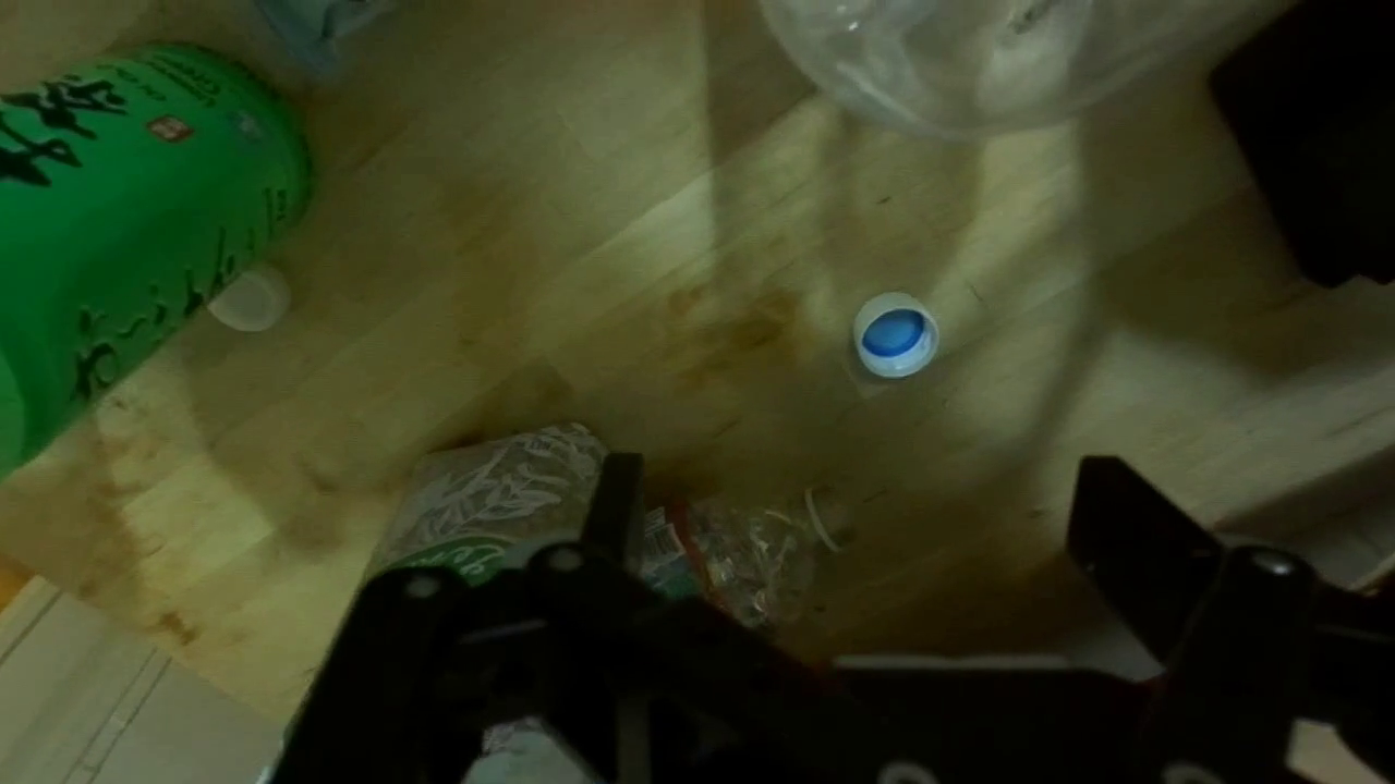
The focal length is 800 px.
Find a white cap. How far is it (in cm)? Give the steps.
Pixel: (894, 325)
Edge pixels: (875, 296), (913, 372)
Size in the image = sqrt((913 - 875)**2 + (372 - 296)**2) = 85 px
Physical size ~ 3.4 cm
Distance from the camera = focal length * physical size / size in the image = 800 * 3.4 / 85 = 32.0 cm
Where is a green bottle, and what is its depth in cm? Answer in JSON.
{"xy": [153, 143], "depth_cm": 19.6}
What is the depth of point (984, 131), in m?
0.275
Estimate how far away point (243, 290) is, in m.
0.288
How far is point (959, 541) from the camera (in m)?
0.375
